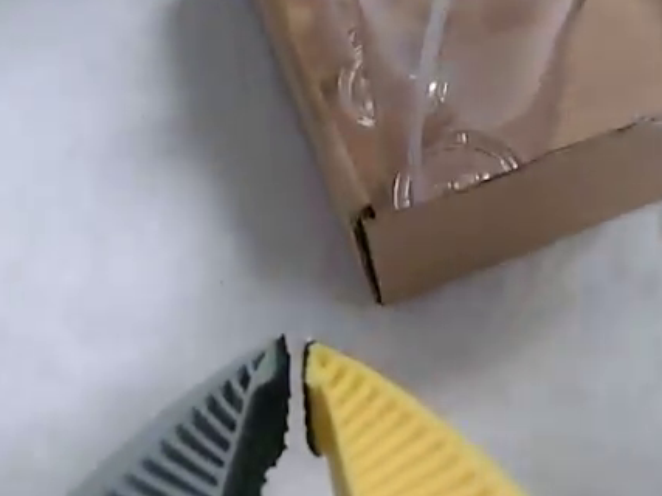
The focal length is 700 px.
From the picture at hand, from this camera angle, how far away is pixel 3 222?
232 millimetres

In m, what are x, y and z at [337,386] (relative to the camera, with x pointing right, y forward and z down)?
(0.001, 0.120, 0.024)

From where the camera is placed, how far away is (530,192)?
0.530 ft

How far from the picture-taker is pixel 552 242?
0.632ft

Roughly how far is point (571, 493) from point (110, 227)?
0.505 feet

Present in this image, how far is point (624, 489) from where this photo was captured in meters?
0.165

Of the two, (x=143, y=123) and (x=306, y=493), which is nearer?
(x=306, y=493)

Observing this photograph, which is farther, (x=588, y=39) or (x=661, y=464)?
(x=588, y=39)

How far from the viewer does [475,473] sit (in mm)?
98

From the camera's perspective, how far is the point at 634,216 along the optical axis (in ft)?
0.638

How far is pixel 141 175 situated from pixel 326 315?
81 mm

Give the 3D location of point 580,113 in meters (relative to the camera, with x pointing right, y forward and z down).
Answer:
(0.079, 0.221, -0.043)

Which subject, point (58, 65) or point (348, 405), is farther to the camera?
point (58, 65)

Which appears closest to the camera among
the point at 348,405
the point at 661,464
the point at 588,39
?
the point at 348,405

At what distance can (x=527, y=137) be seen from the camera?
0.221 metres

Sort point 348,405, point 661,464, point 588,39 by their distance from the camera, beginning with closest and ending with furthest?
point 348,405 < point 661,464 < point 588,39

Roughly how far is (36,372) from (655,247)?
178 millimetres

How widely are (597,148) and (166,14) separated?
169mm

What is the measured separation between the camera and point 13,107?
25.1 centimetres

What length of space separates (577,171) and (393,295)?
0.190ft

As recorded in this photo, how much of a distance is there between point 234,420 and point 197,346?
0.094 m

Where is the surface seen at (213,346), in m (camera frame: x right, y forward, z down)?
(-0.034, 0.200, 0.028)

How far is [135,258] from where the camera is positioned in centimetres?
21.8
